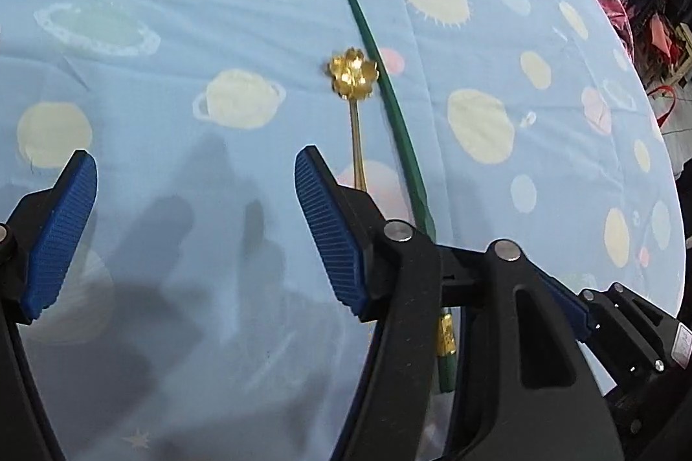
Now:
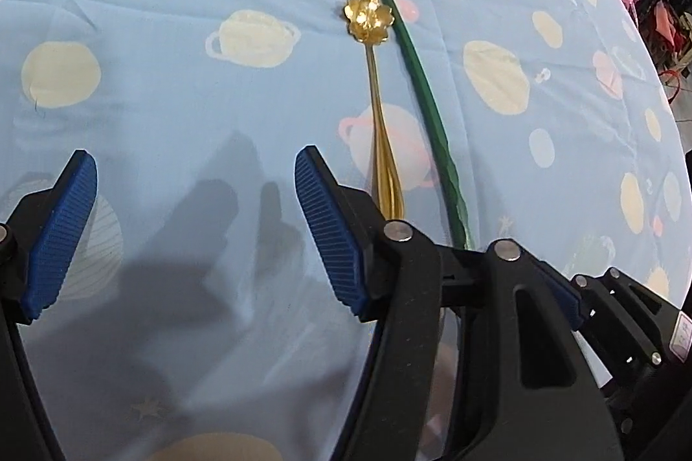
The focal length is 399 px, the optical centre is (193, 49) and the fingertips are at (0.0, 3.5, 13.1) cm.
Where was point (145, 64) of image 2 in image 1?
[135, 125]
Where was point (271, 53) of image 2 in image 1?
[256, 113]
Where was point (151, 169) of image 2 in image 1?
[140, 226]
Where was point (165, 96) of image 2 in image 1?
[153, 158]
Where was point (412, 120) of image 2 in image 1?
[392, 175]
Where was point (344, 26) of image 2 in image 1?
[329, 83]
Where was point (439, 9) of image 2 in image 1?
[426, 58]
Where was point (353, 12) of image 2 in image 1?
[338, 69]
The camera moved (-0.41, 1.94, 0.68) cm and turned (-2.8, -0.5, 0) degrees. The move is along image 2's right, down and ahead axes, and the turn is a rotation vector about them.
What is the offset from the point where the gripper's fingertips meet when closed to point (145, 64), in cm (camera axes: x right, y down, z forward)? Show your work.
Same point in image 1: (135, 125)
Lens distortion: small
Corrected for the turn = (135, 125) rotated by (2.8, 0.5, 0) degrees = (139, 105)
Shift in y = 105 - 64 = 41 px
Pixels from centre = 105 - 49 = 56 px
Depth = (focal length * move down - pixels from centre * move ahead) / shift = (399 * 1.94 - 56 * 0.68) / 41 = (774.06 - 38.08) / 41 = 735.98 / 41 = 18.0 cm
Right of the camera = (x - centre x) * depth / focal length = (145 - 193) * 18.0 / 399 = -2.2 cm
Down from the camera = (y - centre y) * depth / focal length = (64 - 49) * 18.0 / 399 = 0.7 cm
From the fingertips = (right, down, depth) - fingertips = (-2.2, 0.7, 18.0) - (0.0, 3.5, 13.1) = (-2.2, -2.8, 4.9) cm
Between the fingers? no
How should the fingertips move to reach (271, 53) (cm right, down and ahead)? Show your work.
Same point in image 1: (256, 113)
Lens distortion: small
Corrected for the turn = (256, 113) rotated by (2.8, 0.5, 0) degrees = (259, 93)
Shift in y = 93 - 53 = 40 px
Pixels from centre = 93 - 49 = 44 px
Depth = (focal length * move down - pixels from centre * move ahead) / shift = (399 * 1.94 - 44 * 0.68) / 40 = (774.06 - 29.92) / 40 = 744.14 / 40 = 18.6 cm
Right of the camera = (x - centre x) * depth / focal length = (271 - 193) * 18.6 / 399 = 3.6 cm
Down from the camera = (y - centre y) * depth / focal length = (53 - 49) * 18.6 / 399 = 0.2 cm
From the fingertips = (right, down, depth) - fingertips = (3.6, 0.2, 18.6) - (0.0, 3.5, 13.1) = (3.6, -3.3, 5.5) cm
Between the fingers? no
